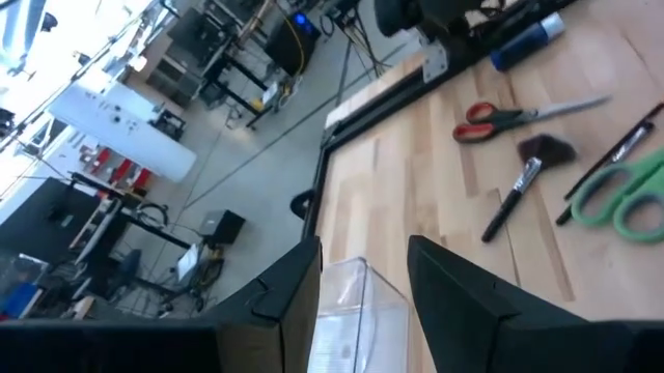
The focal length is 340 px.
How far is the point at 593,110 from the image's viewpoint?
38.2 cm

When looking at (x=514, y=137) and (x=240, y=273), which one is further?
(x=240, y=273)

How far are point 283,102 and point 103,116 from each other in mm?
2799

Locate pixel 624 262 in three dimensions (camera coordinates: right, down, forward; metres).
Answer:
(0.251, 0.064, 0.288)

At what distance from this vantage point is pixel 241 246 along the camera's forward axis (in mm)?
3063

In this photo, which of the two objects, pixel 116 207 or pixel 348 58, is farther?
pixel 348 58

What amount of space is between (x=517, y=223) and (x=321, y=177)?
450 mm

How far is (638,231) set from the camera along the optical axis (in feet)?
0.955

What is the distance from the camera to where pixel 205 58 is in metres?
4.104

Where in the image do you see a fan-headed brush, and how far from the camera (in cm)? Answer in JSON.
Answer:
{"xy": [531, 171], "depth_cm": 38.8}

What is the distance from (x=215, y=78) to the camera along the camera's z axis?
170.49 inches

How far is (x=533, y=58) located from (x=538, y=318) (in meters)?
0.551

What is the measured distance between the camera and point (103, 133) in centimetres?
496.3

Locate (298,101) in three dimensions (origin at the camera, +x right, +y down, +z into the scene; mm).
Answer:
(-451, -1093, 4140)

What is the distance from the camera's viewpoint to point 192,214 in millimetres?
4581

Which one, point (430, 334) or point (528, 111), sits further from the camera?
point (528, 111)

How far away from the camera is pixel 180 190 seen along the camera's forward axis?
5428mm

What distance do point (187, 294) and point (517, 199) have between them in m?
3.383
